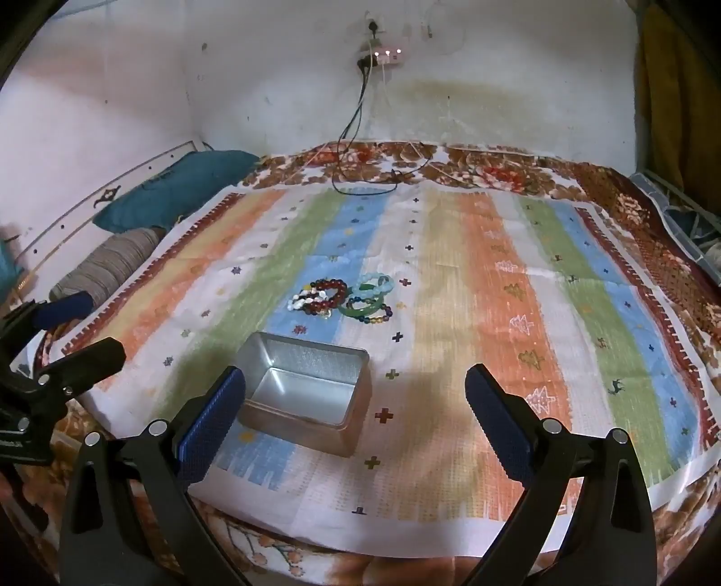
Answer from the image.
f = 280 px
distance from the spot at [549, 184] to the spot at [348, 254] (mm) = 741
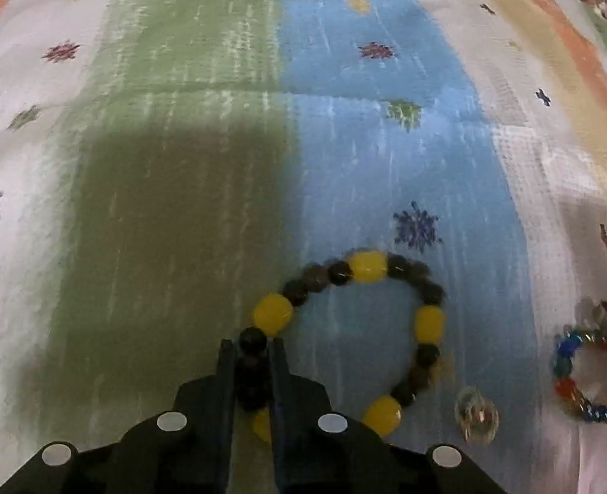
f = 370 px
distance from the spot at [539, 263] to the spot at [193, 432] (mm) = 166
